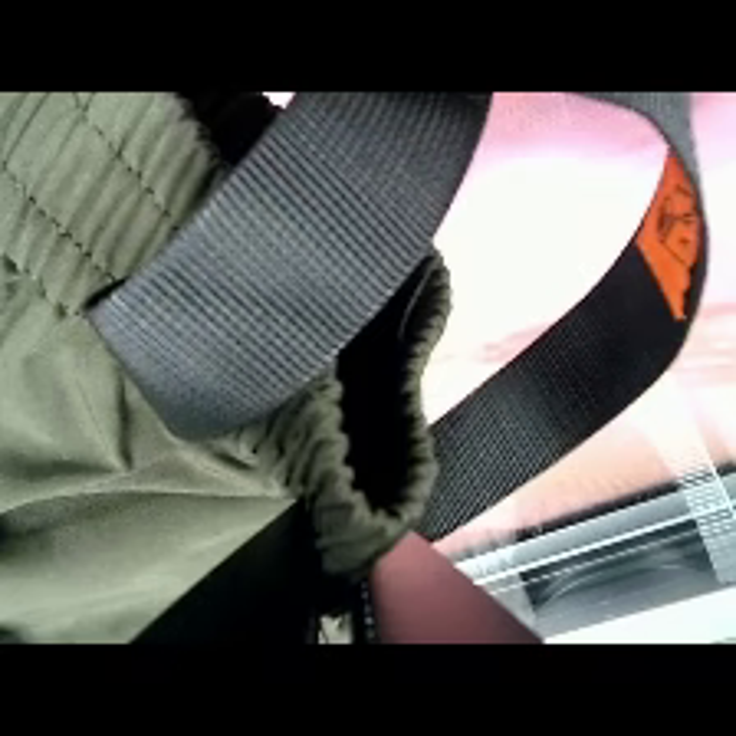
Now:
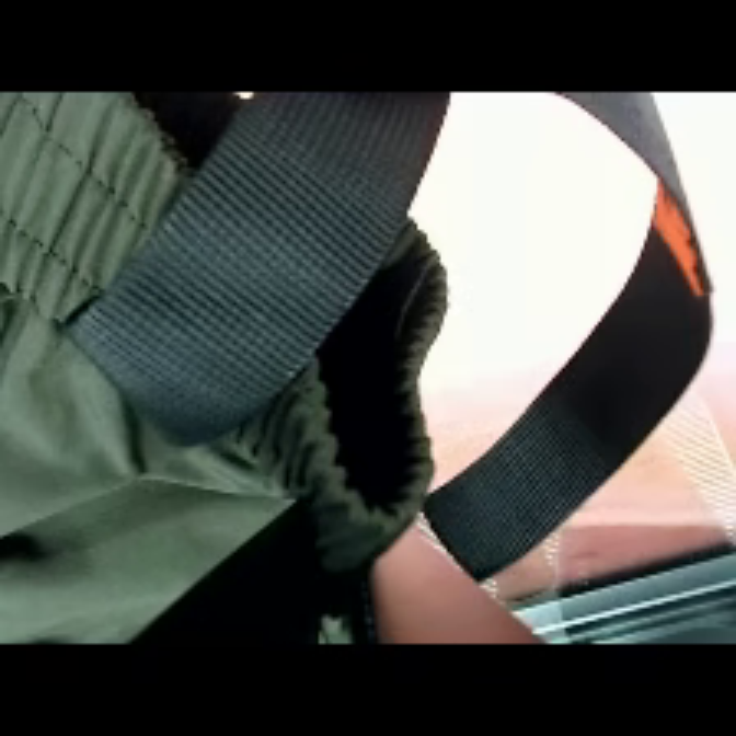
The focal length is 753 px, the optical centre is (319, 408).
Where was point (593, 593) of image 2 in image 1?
[543, 537]
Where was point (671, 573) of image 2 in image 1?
[616, 514]
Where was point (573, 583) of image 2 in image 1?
[526, 528]
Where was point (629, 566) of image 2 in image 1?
[578, 509]
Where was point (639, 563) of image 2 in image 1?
[588, 505]
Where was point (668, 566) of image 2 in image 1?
[616, 507]
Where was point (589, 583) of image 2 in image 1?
[542, 527]
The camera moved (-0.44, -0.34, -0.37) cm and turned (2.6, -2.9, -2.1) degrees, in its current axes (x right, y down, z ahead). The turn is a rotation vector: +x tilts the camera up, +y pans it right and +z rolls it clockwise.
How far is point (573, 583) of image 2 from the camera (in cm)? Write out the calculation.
In image 1: (526, 528)
Lens distortion: small
Without the rotation = (526, 528) rotated by (-2.6, 2.9, 2.1) degrees = (564, 574)
Disparity in x = 564 - 573 = -9 px, too small to triangulate
Depth by eye ~ 23.2 cm
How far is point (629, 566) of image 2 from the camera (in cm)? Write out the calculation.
In image 1: (578, 509)
Lens distortion: small
Without the rotation = (578, 509) rotated by (-2.6, 2.9, 2.1) degrees = (619, 557)
Disparity in x = 619 - 629 = -10 px
Pixels from centre = 619 - 319 = 300 px
Depth = (focal length * move right - pixels from centre * move ahead) / disparity = (753 * (-0.44) - 300 * (-0.37)) / (-10) = (-331.32 - (-111)) / (-10) = -220.32 / (-10) = 22.0 cm
